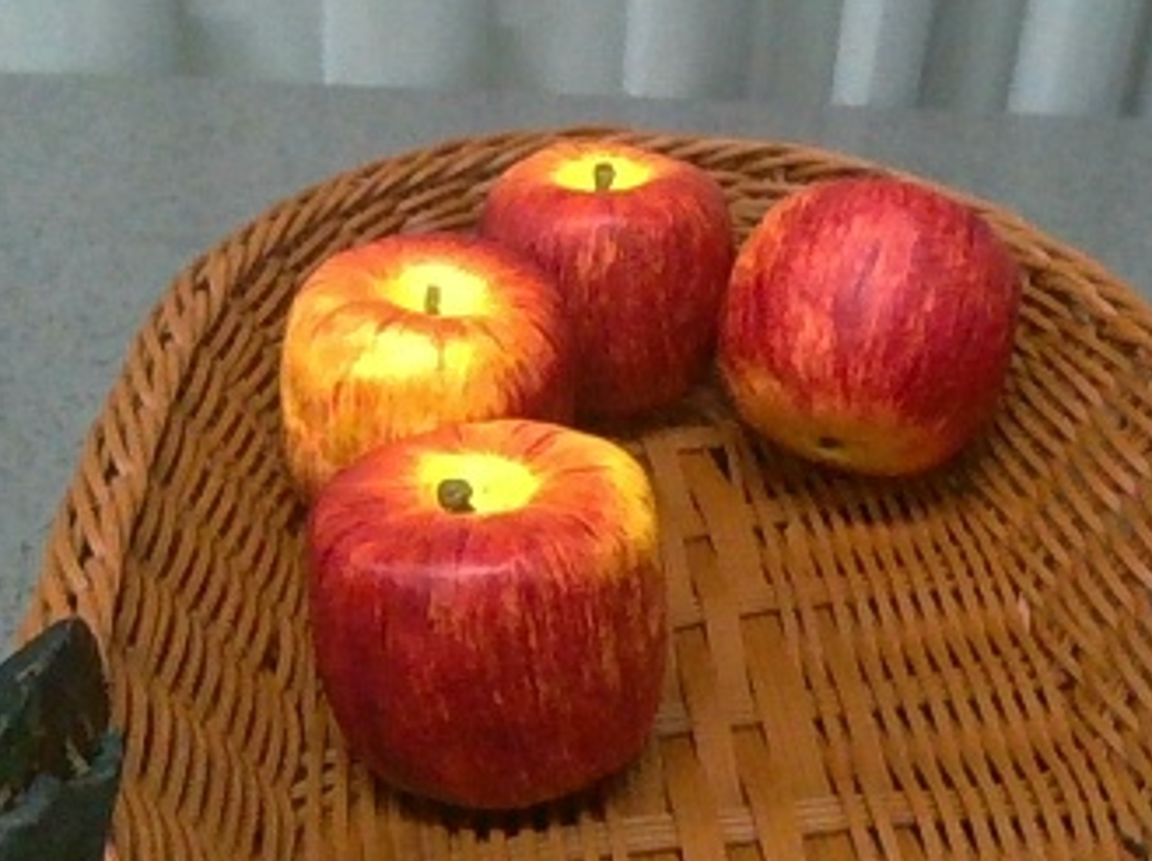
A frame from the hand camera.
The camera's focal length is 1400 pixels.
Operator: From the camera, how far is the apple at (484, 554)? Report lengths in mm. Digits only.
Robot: 236
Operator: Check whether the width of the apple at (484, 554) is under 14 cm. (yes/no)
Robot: yes
